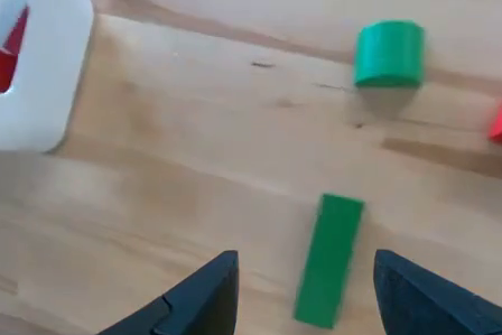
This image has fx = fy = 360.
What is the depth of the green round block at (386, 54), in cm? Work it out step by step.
Actual span ~ 3.7 cm
Edges: (354, 54), (423, 54)
Apparent span = 423 - 354 = 69 px
Distance = focal length * actual span / apparent span = 360 * 3.7 / 69 = 19.3 cm
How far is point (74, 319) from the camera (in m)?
0.27
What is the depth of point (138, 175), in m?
0.25
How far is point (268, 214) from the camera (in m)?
0.23
